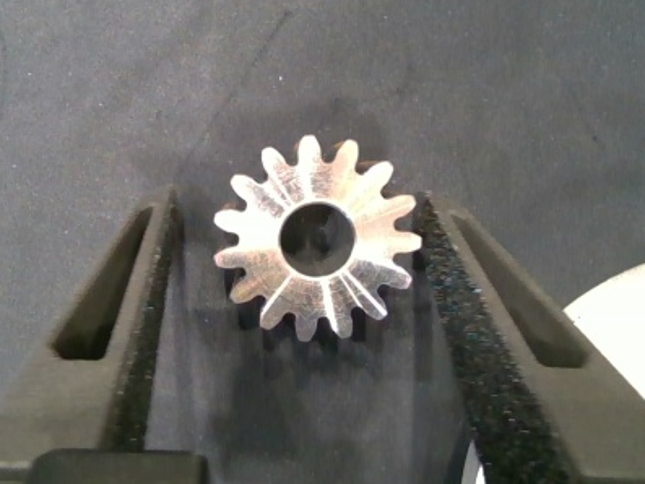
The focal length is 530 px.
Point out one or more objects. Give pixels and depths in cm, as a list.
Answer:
- smaller gear (314, 239): 12.9 cm

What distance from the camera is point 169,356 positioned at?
0.438ft

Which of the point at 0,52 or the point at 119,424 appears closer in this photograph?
the point at 119,424

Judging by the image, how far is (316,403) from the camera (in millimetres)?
140

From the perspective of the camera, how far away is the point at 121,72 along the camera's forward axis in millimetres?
123

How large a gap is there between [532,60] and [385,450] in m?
0.106

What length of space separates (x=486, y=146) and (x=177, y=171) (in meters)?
0.077

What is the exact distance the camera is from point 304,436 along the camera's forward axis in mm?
141

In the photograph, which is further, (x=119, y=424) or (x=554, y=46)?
(x=554, y=46)

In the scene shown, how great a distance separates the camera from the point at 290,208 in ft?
0.380

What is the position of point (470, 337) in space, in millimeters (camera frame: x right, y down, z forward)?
(26, 17, 98)

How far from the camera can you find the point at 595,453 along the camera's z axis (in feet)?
0.234

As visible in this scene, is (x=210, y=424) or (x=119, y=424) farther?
(x=210, y=424)

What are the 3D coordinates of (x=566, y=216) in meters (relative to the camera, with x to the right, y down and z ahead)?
(0.060, -0.006, 0.141)

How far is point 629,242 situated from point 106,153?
0.134 metres

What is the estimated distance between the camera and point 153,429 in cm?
13.6

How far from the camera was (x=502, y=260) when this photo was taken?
0.104m

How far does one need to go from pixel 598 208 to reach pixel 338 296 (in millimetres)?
72
